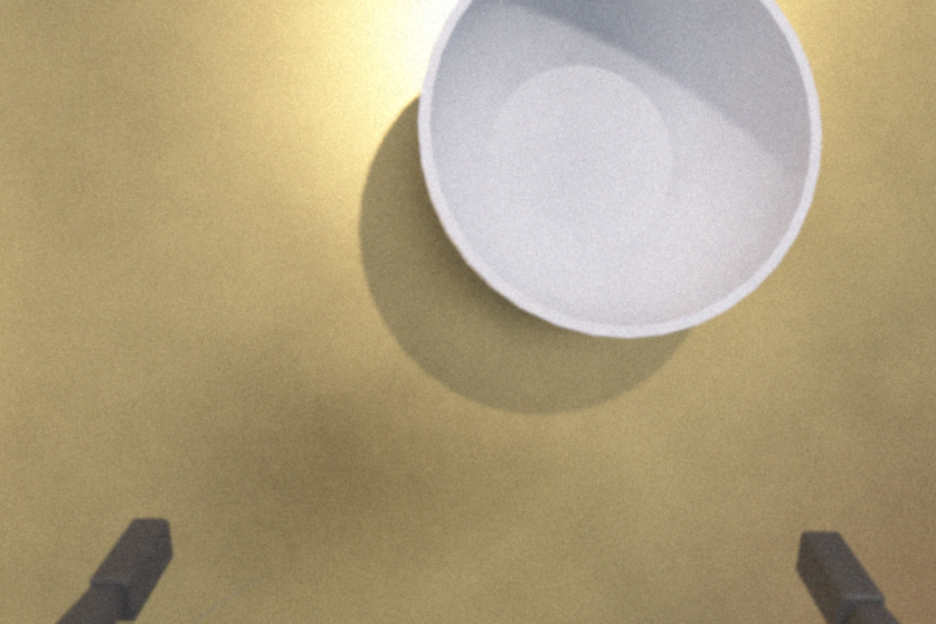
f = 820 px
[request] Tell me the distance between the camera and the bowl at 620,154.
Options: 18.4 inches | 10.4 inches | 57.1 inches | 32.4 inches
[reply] 10.4 inches
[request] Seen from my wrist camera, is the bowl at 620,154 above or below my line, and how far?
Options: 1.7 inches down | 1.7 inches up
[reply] 1.7 inches up
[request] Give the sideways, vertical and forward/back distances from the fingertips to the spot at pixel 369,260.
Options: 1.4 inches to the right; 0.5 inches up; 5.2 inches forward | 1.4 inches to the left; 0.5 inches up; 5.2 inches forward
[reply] 1.4 inches to the left; 0.5 inches up; 5.2 inches forward
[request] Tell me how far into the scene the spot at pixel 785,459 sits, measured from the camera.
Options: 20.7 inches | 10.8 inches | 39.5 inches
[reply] 10.8 inches
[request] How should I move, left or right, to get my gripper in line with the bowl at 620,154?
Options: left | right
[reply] right
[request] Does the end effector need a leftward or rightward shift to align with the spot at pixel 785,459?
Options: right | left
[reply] right
